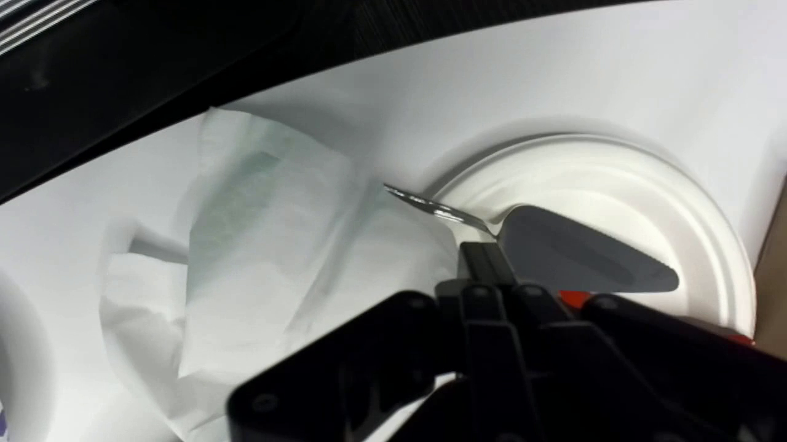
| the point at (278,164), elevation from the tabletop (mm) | 16 |
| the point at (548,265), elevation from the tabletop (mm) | 18 |
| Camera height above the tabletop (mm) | 249 |
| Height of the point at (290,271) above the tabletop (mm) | 38 |
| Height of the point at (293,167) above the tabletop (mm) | 19 |
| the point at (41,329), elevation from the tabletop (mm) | 0 |
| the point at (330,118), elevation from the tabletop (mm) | 0 |
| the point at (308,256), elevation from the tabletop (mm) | 37 |
